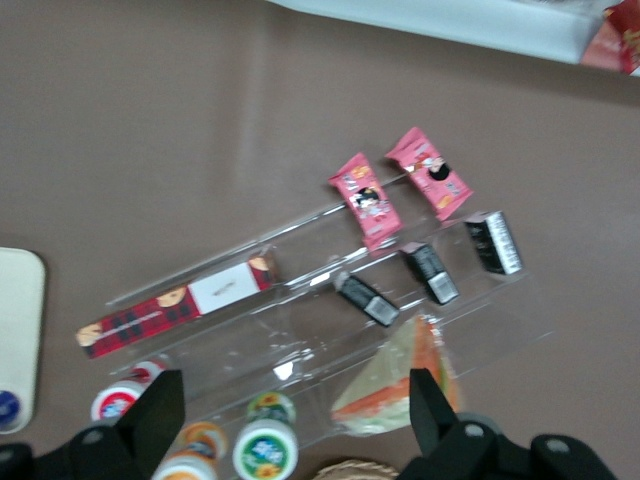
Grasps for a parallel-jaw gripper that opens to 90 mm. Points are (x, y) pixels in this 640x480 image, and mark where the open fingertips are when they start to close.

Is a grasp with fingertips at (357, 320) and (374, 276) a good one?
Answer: Yes

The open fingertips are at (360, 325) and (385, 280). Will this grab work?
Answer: Yes

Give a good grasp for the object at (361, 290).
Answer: [[349, 311], [375, 278]]

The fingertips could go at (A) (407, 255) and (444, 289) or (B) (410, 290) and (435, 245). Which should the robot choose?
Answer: B

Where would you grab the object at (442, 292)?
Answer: [[408, 282], [443, 261]]

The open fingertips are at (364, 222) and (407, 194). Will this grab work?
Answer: No

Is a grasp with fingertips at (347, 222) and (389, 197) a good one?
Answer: Yes

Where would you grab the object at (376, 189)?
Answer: [[343, 218], [388, 193]]

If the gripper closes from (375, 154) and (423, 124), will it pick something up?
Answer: No

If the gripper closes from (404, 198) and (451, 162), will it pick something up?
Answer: Yes

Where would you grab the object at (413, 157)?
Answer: [[407, 202], [441, 151]]

